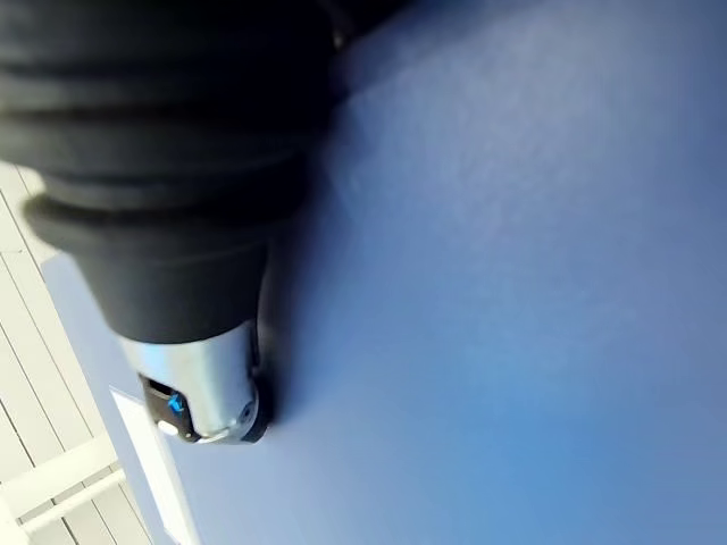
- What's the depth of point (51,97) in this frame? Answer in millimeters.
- 99 millimeters
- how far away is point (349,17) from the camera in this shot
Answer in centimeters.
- 8.6 centimeters
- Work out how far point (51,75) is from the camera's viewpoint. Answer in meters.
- 0.094 meters
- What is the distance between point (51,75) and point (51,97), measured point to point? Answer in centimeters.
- 0.7 centimeters
